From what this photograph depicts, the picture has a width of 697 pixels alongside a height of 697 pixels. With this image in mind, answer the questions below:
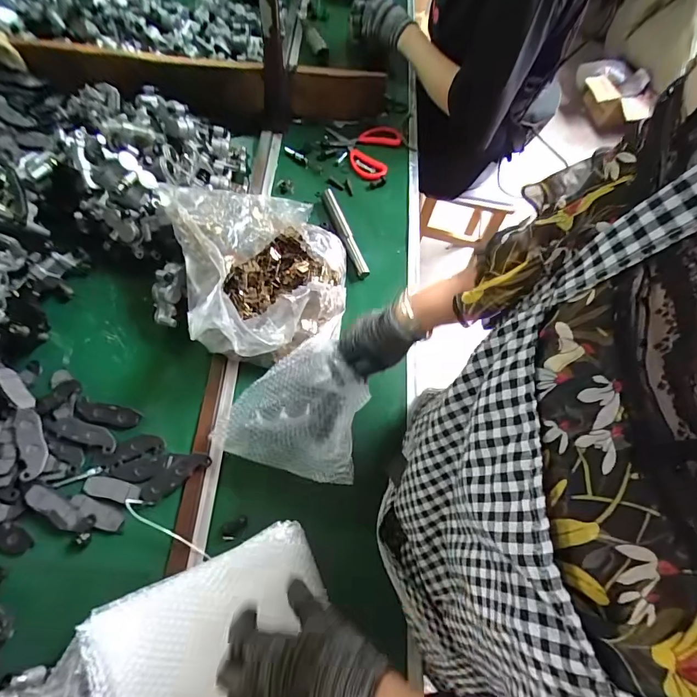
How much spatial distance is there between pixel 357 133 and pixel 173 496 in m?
0.724

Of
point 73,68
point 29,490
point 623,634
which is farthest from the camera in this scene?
point 73,68

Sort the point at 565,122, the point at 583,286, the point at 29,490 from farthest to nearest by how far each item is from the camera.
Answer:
the point at 565,122 > the point at 29,490 > the point at 583,286

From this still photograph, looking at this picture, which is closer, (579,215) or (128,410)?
(579,215)

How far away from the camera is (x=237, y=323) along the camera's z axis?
514 millimetres

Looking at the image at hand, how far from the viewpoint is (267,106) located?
0.806 meters

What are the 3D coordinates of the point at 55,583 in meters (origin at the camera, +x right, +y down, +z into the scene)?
(-0.341, 0.273, 0.479)

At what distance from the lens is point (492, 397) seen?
0.776ft

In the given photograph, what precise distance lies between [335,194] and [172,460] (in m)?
0.514

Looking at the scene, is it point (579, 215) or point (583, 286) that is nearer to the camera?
point (583, 286)

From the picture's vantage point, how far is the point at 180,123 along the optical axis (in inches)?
26.34

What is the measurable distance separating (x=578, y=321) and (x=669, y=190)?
0.068 meters

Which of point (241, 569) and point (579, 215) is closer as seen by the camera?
point (579, 215)

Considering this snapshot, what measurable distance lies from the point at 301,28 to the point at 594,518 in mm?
1186

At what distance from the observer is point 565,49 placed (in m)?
0.771

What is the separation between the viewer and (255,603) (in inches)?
15.87

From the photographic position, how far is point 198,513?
512 millimetres

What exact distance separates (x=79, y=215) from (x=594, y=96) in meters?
2.213

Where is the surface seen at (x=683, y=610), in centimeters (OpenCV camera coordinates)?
(12.1, 9.5, 14.9)

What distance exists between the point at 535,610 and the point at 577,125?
7.262ft

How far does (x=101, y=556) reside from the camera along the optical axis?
0.489m

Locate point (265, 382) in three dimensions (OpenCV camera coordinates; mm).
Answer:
(-106, 44, 527)

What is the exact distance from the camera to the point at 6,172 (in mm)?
640
